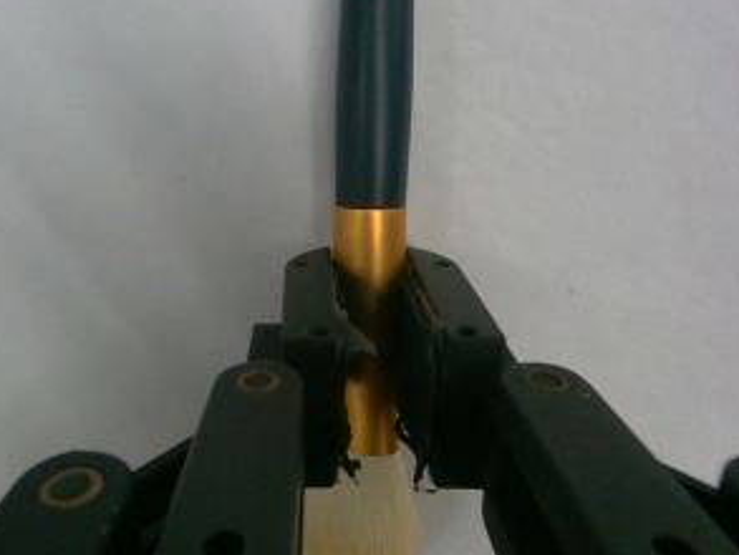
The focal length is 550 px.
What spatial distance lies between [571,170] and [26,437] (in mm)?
136

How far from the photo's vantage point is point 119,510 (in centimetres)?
5.3

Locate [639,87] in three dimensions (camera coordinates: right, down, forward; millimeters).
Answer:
(50, -36, 107)

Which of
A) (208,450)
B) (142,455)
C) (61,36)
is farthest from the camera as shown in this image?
(142,455)

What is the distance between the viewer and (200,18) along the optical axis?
100 mm

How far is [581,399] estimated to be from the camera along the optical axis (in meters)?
0.072

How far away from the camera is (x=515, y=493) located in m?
0.072

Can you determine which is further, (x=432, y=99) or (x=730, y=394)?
(x=730, y=394)

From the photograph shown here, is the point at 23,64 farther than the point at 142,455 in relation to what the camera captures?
No

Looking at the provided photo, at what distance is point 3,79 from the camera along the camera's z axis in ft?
0.331

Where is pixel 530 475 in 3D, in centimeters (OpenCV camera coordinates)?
(1.8, 2.3, 6.5)

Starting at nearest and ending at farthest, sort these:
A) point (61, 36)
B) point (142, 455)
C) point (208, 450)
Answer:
point (208, 450) < point (61, 36) < point (142, 455)

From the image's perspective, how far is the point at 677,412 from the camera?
5.03 inches

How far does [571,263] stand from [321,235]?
2.10 inches

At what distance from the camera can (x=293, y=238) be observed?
4.29 inches

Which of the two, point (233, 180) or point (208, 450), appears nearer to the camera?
point (208, 450)

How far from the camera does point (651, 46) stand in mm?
105

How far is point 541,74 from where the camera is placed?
0.106 m

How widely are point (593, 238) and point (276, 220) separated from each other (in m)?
0.065

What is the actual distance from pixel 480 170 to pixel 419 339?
43 mm

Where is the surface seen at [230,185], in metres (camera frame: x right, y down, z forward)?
(-0.028, -0.019, 0.109)

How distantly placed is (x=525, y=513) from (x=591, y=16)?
0.087m

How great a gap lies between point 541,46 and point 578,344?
0.061 m
